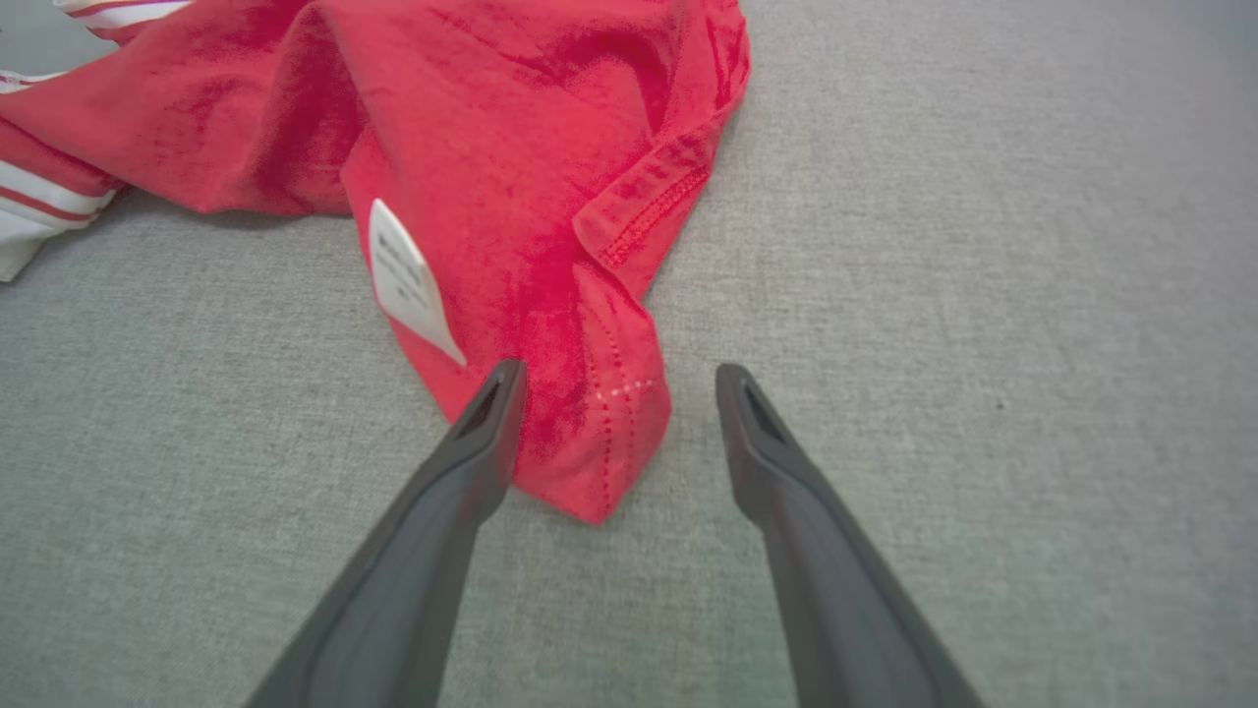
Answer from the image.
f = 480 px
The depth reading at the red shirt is one hundred thirty-four millimetres.
